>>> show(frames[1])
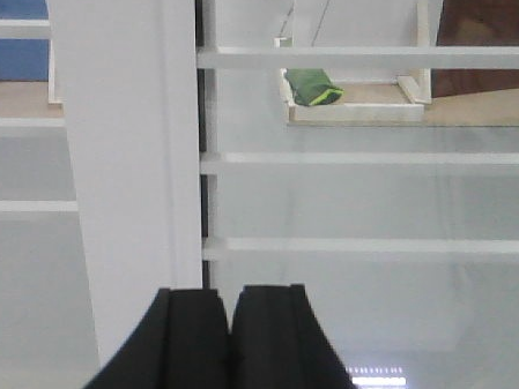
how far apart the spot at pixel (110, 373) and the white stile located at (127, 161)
Approx. 0.268 m

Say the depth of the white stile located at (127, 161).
Approx. 0.344 m

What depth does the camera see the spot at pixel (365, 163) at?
Approx. 0.383 m

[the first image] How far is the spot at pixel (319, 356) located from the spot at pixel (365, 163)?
Approx. 0.299 m

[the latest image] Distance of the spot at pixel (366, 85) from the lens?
Approx. 0.362 m

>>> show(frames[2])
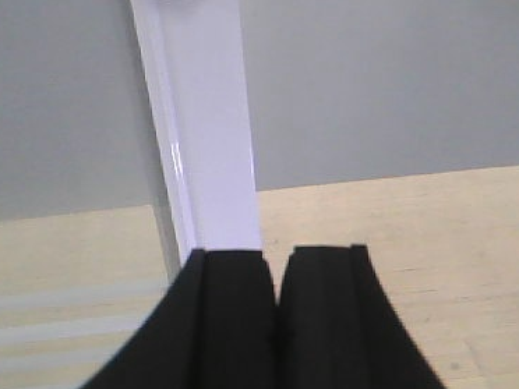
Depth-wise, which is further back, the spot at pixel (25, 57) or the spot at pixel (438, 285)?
The spot at pixel (438, 285)

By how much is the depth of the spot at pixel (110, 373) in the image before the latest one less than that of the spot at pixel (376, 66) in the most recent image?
1.698 m

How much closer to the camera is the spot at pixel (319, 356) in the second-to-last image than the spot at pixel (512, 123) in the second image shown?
1.483 m

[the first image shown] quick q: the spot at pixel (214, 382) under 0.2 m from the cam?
Yes

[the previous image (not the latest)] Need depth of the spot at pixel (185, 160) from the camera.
Approx. 0.345 m

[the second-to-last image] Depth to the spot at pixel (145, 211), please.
Approx. 0.361 m

